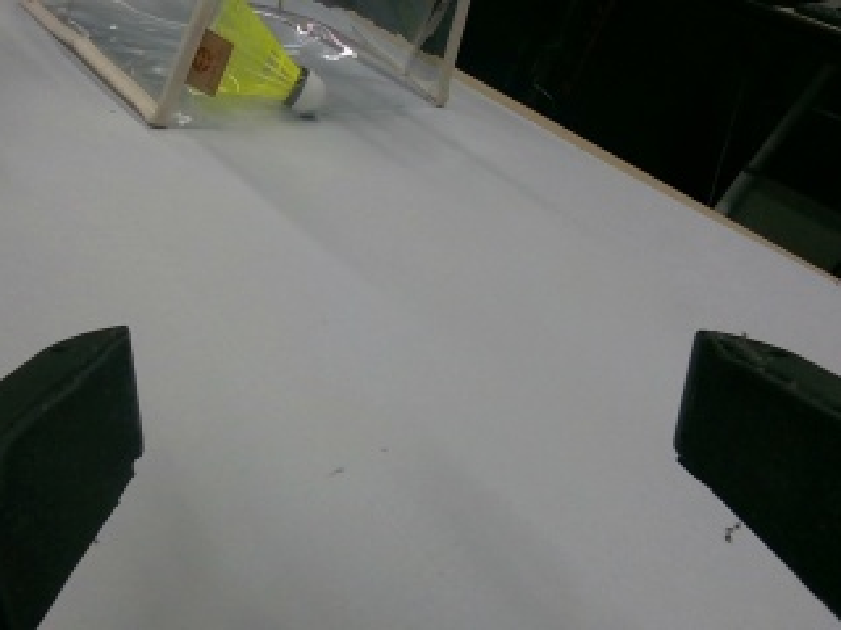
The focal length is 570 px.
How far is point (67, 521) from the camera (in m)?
0.07
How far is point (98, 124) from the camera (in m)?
0.31
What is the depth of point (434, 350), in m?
0.23
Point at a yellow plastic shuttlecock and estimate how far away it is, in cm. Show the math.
Pixel: (264, 74)
Opposite edges: (230, 93), (280, 46)
Apparent span = sqrt((280 - 230)^2 + (93 - 46)^2) = 69 px
True span: about 4.2 cm
Depth = focal length * true span / apparent span = 570 * 4.2 / 69 = 34.7 cm
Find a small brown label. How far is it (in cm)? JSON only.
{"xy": [214, 51], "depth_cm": 31.0}
